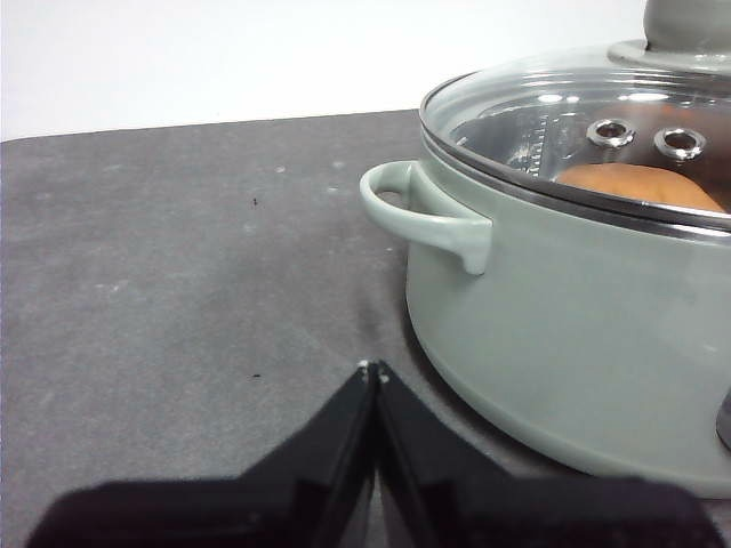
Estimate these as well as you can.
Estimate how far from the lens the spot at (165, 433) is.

27.5 cm

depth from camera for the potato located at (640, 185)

26.8 cm

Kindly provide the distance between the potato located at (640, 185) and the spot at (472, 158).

11.7 cm

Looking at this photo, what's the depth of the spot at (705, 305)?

17.2 cm

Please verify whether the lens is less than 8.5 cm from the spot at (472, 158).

no

